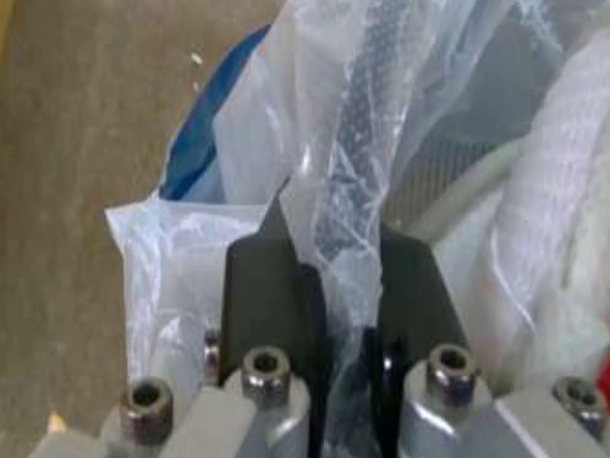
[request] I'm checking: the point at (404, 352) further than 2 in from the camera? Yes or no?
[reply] yes
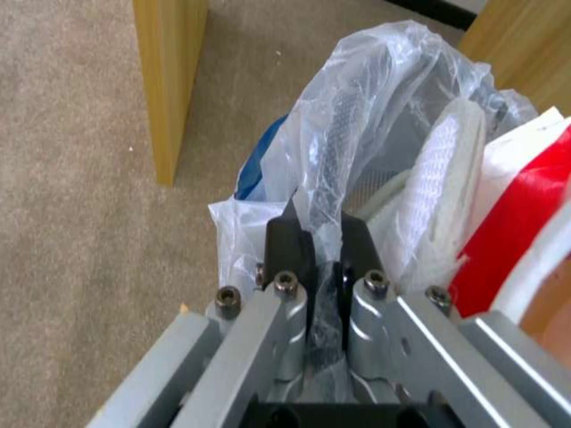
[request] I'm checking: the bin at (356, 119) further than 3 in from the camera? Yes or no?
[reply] yes
